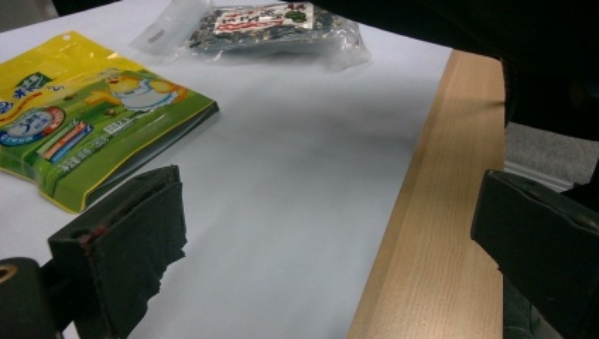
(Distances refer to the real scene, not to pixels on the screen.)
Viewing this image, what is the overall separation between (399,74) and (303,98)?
12.4 centimetres

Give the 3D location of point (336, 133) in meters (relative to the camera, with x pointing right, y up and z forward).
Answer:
(0.031, 0.030, 0.254)

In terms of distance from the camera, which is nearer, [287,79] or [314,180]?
[314,180]

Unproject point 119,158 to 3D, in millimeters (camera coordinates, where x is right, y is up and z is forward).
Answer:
(-116, 7, 197)

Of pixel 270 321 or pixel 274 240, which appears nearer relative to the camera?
pixel 270 321

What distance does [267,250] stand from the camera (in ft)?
0.56

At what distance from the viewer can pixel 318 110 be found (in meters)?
0.28

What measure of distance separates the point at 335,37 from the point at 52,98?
10.29 inches

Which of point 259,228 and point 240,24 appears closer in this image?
point 259,228

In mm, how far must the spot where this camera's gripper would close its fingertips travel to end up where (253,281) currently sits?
75

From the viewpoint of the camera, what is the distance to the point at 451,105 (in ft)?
1.09

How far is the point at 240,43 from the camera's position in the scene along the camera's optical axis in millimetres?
336

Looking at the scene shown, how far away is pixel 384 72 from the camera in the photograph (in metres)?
0.34

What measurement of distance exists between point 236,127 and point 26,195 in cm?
14.4

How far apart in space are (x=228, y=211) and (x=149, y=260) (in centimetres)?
11.9

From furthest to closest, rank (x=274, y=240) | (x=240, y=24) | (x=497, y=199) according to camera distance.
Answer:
(x=240, y=24), (x=274, y=240), (x=497, y=199)

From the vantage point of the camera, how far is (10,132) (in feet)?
0.67

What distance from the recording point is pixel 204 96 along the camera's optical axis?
25.9cm

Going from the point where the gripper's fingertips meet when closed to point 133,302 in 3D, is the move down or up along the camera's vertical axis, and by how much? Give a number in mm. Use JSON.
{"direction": "down", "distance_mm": 22}

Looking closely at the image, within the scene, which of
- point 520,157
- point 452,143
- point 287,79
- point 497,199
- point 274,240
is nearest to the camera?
point 497,199

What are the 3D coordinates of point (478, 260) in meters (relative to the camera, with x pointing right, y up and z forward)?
(0.114, -0.058, 0.195)

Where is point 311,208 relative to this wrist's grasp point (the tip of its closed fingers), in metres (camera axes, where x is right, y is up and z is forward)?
(-0.002, -0.017, 0.083)

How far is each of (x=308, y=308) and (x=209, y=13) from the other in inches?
16.10

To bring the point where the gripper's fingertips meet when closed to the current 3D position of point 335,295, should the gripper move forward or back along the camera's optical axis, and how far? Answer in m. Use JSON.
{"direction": "forward", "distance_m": 0.042}

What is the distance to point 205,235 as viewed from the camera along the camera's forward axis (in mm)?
177

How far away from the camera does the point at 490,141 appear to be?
292 millimetres

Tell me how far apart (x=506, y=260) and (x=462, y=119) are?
0.27m
